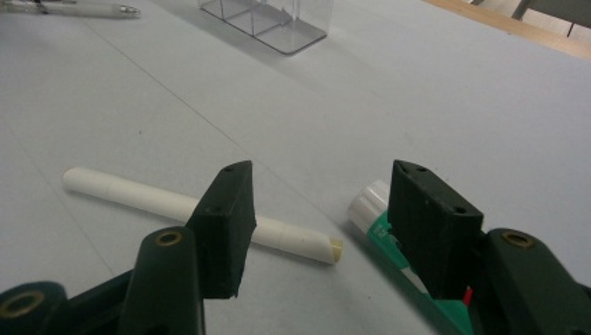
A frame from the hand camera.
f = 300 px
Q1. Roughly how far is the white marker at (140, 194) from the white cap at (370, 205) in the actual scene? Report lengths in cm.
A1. 11.3 cm

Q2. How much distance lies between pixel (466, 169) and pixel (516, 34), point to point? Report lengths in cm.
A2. 27.4 cm

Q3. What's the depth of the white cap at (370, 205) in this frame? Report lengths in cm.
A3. 14.1 cm

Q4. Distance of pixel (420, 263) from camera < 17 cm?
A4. Yep

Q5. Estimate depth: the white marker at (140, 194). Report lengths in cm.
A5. 15.1 cm

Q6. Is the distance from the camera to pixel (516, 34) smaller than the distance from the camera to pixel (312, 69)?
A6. Nope

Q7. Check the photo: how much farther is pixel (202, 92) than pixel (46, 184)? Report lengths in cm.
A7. 5.6 cm

